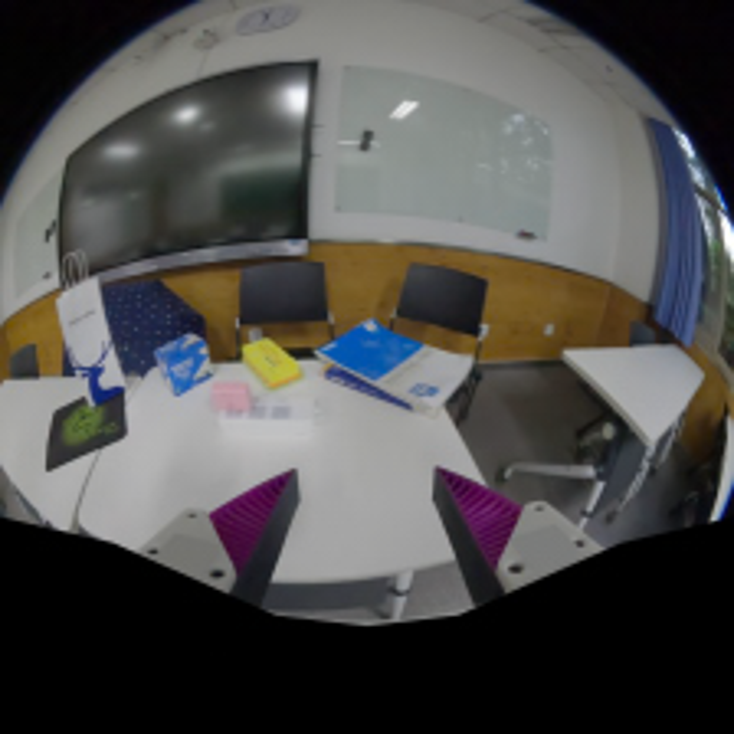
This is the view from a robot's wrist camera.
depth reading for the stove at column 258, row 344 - Not in frame
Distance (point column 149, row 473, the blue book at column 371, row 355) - 538 millimetres
